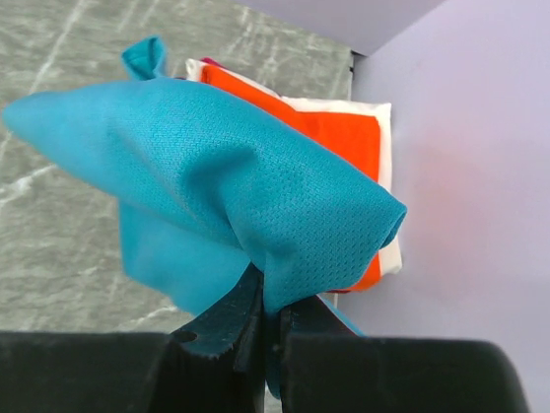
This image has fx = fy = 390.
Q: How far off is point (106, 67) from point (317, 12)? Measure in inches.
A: 10.7 inches
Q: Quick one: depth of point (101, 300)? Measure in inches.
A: 15.7 inches
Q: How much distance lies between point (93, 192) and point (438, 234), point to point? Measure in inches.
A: 14.6 inches
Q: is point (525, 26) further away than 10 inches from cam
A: yes
